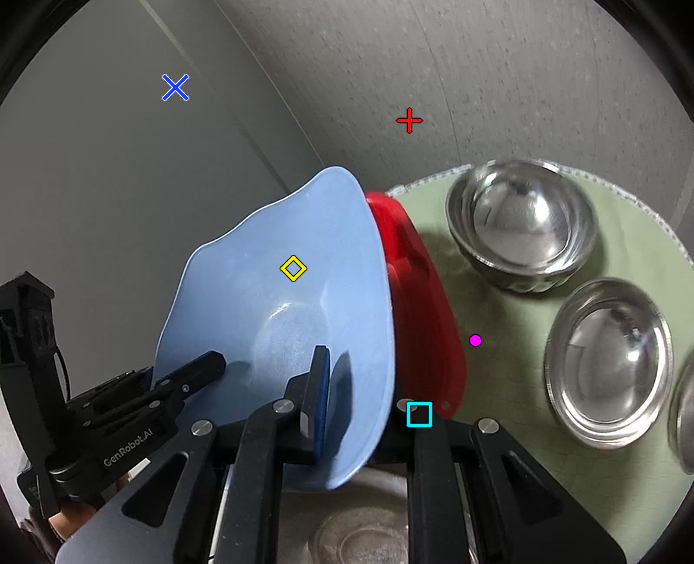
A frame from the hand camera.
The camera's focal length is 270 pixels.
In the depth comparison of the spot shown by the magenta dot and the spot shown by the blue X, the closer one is the spot shown by the magenta dot.
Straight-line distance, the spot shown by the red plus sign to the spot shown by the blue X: 88.1 centimetres.
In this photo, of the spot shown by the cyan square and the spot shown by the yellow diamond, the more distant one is the spot shown by the yellow diamond.
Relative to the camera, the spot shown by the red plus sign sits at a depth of 86.1 centimetres.
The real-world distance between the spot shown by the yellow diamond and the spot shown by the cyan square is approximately 14.0 centimetres.
